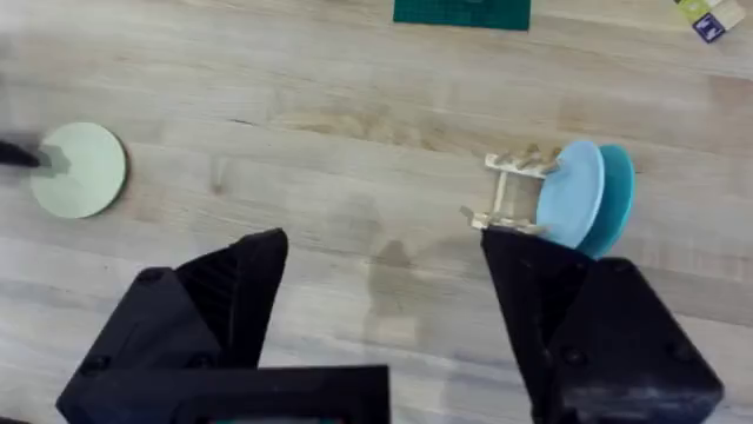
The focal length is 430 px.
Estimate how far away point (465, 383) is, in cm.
46.1
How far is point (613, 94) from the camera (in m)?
0.492
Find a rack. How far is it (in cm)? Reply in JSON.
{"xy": [508, 194], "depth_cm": 48.2}
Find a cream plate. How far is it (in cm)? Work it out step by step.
Location: (81, 171)
Edges: (78, 123), (78, 218)
Span in the image = 218 - 123 = 95 px
True span ≈ 11.6 cm
Depth = focal length × true span / span in the image = 430 × 11.6 / 95 = 52.5 cm
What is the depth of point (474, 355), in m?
0.464
